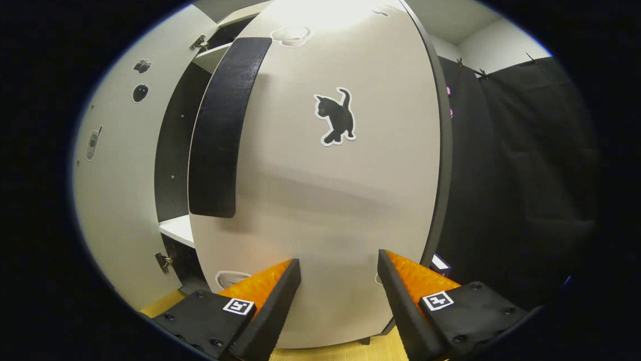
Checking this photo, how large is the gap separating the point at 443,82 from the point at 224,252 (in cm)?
33.0

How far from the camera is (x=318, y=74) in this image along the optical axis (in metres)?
0.136

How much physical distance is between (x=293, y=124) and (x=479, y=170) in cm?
96.6

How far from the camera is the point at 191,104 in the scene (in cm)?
32.0

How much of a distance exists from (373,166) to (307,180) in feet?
0.196

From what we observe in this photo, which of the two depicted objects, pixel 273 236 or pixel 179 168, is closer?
pixel 273 236

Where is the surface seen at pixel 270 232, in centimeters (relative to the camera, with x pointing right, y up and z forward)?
(-4.3, -4.9, 14.0)

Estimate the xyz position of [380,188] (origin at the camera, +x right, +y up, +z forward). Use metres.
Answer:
(0.054, -0.008, 0.154)

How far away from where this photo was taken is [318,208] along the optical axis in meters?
0.146

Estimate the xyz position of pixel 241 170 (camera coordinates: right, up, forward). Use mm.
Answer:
(-63, 9, 132)

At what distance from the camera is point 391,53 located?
0.147 meters

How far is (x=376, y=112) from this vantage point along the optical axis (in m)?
0.149

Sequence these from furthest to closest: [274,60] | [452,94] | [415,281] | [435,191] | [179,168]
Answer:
[452,94], [179,168], [435,191], [274,60], [415,281]

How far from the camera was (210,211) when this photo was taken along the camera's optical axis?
10.4 centimetres

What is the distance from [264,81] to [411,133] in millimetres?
150

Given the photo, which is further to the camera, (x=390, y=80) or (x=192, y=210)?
(x=390, y=80)

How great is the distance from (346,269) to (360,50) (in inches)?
10.10

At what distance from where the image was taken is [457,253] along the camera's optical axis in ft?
2.216

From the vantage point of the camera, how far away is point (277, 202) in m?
0.140

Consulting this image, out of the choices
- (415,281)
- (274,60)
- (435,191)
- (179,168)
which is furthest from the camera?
(179,168)

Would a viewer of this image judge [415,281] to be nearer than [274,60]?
Yes

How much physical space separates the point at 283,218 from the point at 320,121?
0.095 meters

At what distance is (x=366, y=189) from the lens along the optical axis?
0.499ft
